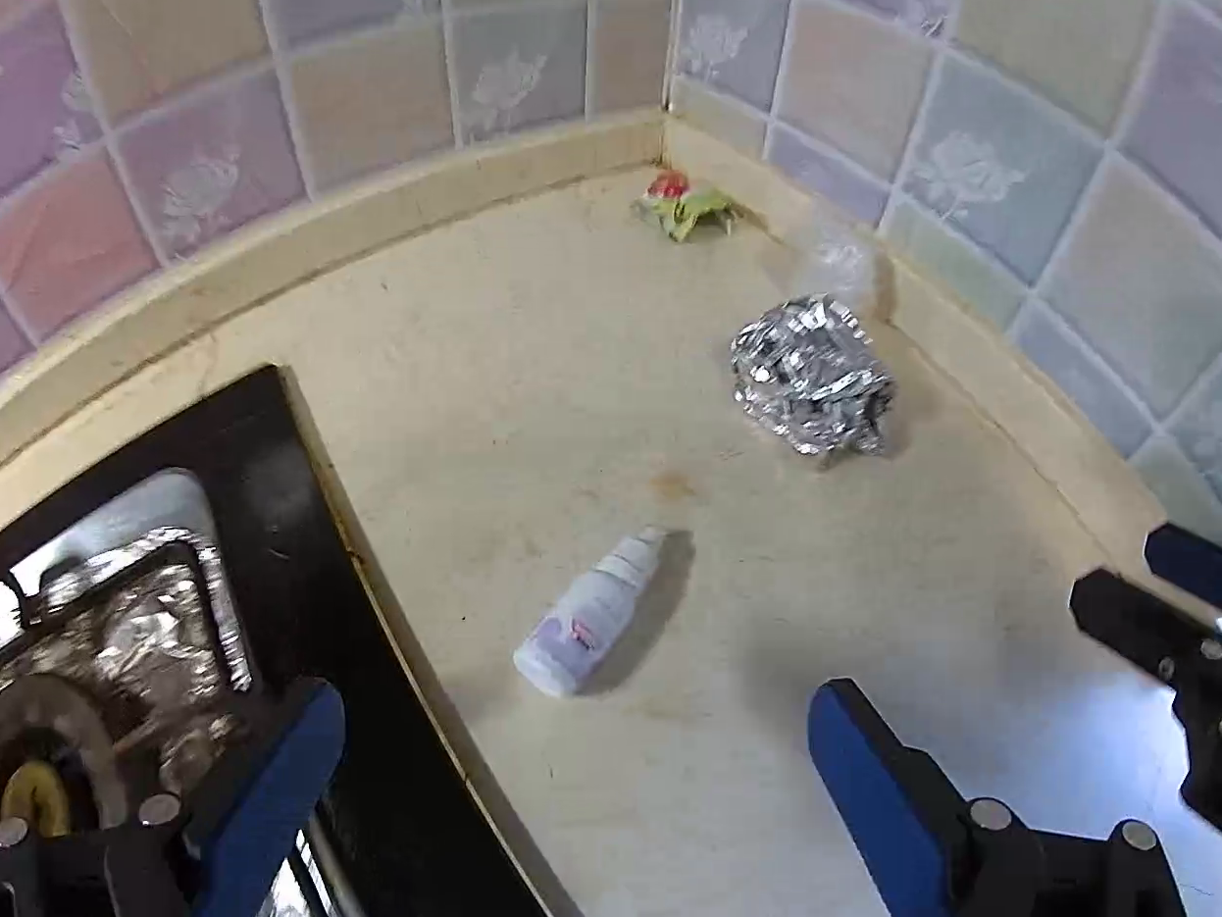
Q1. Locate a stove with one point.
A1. (336, 543)

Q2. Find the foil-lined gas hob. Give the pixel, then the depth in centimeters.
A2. (80, 641), 18 cm

